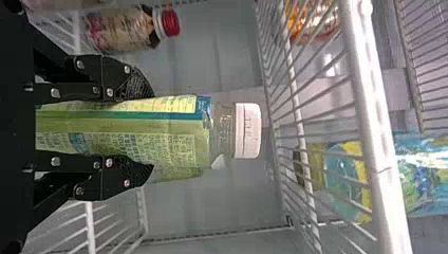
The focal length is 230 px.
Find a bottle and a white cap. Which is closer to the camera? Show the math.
Bottle: pixel (129, 29), depth ≈ 32.3 cm
White cap: pixel (247, 119), depth ≈ 15.6 cm
Depths: 15.6 < 32.3
Answer: white cap
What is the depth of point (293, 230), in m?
0.406
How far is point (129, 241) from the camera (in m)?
0.415
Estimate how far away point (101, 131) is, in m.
0.147
